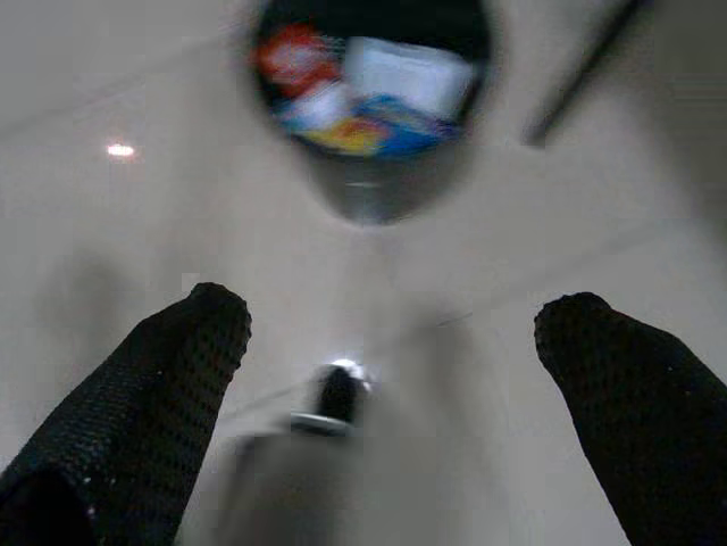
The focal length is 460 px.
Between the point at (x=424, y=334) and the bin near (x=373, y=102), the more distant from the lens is the point at (x=424, y=334).
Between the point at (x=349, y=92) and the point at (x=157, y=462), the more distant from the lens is the point at (x=349, y=92).
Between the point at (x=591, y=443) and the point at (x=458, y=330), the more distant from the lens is the point at (x=458, y=330).
